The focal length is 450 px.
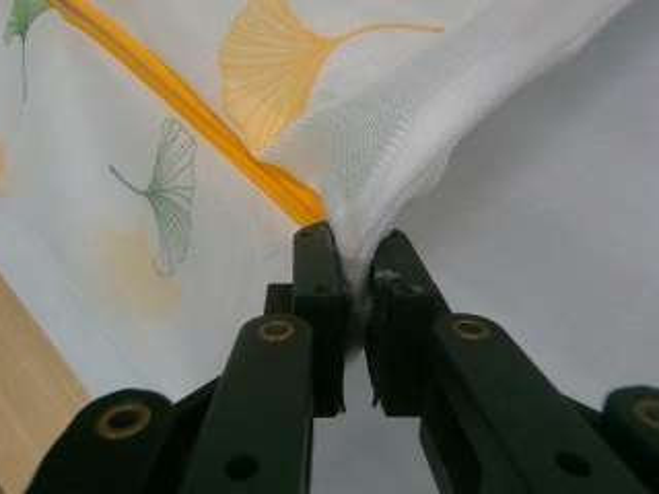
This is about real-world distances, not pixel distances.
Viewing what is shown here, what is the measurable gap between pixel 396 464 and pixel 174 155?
13.8 centimetres

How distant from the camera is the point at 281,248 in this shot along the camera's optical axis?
0.477 ft

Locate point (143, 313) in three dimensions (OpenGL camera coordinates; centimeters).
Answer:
(-7.3, -2.6, -17.5)

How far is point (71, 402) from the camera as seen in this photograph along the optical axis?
7.40 inches

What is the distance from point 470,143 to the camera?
14.5 cm

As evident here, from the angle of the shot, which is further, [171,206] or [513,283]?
[171,206]

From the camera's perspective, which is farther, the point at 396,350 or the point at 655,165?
the point at 655,165

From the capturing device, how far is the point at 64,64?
8.38 inches

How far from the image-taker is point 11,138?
0.221 meters

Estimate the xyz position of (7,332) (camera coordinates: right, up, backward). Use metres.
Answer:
(-0.149, -0.039, -0.202)

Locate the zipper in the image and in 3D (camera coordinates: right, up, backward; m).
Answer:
(194, 110), at (-0.054, 0.055, -0.177)

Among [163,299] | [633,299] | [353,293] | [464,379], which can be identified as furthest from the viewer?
[163,299]

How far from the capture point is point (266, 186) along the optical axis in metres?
0.154

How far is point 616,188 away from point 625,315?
36 mm

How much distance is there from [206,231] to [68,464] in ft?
0.400

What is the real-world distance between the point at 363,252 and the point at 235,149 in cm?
8.9

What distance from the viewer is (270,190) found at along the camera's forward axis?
0.152 meters

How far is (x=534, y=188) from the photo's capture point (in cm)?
13.6
